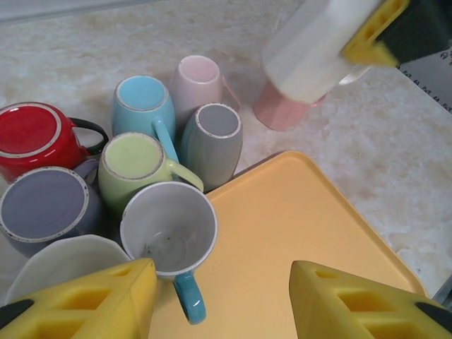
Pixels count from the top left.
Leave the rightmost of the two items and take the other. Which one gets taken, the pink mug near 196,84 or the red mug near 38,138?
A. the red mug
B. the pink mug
A.

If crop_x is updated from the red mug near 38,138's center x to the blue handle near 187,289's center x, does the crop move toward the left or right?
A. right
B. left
A.

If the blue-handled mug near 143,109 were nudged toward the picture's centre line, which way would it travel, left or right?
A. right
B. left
A.

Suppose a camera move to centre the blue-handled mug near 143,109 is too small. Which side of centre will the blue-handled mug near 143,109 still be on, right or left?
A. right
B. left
B.

